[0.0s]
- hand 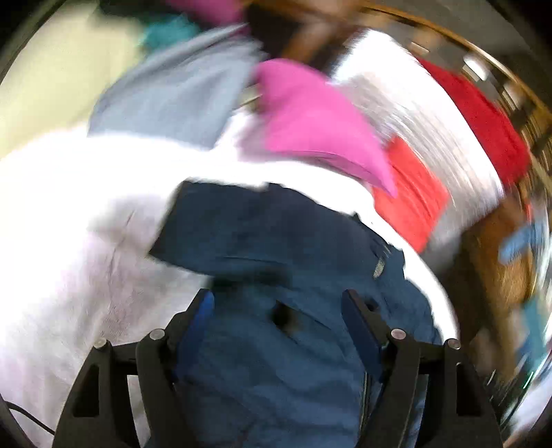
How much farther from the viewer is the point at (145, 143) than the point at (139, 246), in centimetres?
8.5 cm

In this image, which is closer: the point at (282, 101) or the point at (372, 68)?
the point at (282, 101)

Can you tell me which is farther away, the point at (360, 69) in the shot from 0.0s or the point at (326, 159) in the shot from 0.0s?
the point at (360, 69) in the shot from 0.0s

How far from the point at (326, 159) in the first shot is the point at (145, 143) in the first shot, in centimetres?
31.3 cm

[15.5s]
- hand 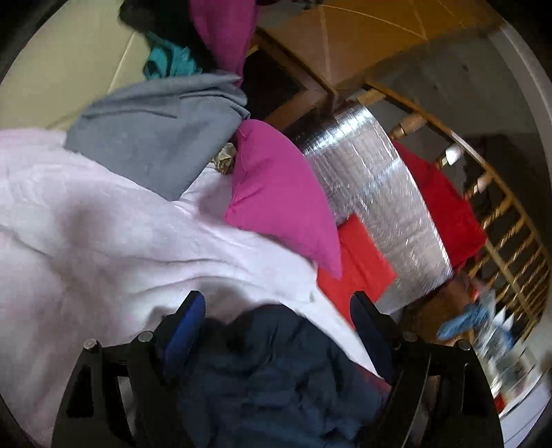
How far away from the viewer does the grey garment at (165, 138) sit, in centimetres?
29.5 cm

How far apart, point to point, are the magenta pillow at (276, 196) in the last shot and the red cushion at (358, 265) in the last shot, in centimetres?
60.4 cm

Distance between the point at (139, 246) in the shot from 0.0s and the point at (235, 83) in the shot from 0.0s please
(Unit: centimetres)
36.3 cm

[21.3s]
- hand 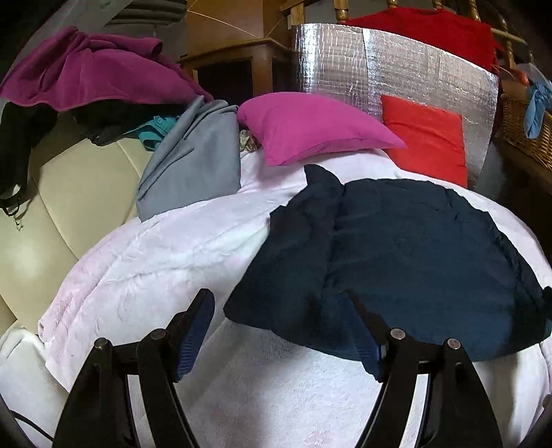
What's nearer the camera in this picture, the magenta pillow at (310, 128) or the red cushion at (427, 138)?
the magenta pillow

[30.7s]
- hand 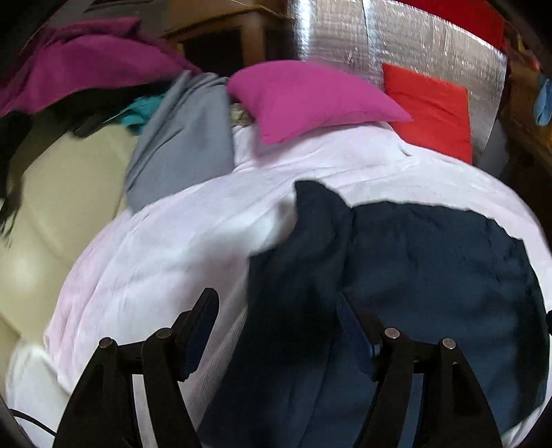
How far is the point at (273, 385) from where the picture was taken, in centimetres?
13.5 cm

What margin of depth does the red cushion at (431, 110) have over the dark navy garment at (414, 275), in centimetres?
33.4 cm

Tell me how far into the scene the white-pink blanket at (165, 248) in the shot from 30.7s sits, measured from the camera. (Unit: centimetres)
29.5 cm

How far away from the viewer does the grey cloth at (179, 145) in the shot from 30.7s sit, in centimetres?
39.1 cm

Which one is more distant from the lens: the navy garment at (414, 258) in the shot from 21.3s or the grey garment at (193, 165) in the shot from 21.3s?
the grey garment

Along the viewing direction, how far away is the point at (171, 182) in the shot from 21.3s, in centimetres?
43.8 cm

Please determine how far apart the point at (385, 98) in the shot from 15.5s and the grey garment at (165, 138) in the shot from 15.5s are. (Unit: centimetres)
95.1 cm

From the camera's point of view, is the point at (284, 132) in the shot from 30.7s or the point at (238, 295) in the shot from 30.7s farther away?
the point at (284, 132) in the shot from 30.7s

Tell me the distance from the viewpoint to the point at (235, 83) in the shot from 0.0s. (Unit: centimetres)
34.6 cm

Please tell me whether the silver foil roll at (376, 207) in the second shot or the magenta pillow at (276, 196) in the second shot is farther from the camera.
the silver foil roll

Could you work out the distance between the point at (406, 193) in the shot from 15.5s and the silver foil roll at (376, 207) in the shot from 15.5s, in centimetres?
15.8 cm

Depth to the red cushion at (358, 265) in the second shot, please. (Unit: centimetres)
80.5 cm

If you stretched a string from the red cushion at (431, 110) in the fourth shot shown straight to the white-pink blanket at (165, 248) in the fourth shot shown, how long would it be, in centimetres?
88.6 cm

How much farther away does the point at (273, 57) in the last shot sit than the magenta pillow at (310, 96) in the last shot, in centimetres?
26.3 cm

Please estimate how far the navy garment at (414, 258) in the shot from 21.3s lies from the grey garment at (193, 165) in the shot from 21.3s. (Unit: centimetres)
47.8 cm

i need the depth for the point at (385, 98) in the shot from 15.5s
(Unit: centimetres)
74.2 cm

